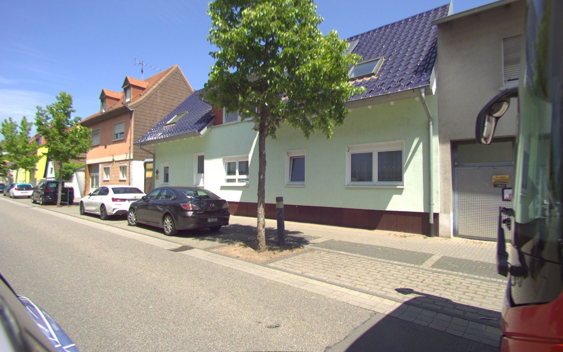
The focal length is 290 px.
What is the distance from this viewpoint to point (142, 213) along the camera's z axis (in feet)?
31.9

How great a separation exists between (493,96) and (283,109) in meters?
5.70

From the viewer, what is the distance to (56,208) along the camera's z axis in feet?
62.5

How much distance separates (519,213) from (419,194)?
7.74ft

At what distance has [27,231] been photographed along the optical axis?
29.7 ft

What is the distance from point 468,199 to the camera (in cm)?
827

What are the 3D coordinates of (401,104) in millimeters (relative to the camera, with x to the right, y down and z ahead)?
(3910, -2156, 9168)

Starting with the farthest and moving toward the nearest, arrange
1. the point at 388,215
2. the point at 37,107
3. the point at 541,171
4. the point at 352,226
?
the point at 37,107
the point at 352,226
the point at 388,215
the point at 541,171

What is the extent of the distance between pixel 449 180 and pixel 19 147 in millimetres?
39786

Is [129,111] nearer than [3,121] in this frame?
Yes

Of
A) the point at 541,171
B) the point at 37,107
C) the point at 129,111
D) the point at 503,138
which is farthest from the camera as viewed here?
the point at 129,111

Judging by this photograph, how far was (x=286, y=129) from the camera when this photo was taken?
11.9 m

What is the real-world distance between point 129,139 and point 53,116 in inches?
182

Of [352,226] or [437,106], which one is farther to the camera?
[352,226]

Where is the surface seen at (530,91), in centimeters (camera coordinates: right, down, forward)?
(628, -200, 727)

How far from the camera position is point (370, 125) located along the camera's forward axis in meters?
9.77

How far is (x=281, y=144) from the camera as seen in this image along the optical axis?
480 inches

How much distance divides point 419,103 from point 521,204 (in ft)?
12.2

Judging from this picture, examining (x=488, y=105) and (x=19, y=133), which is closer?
(x=488, y=105)

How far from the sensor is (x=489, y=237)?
791 cm

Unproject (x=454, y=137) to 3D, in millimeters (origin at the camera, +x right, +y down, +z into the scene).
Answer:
(4995, -1033, 8258)

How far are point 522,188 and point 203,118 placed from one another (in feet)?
44.8

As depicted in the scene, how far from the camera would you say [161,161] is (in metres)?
18.5
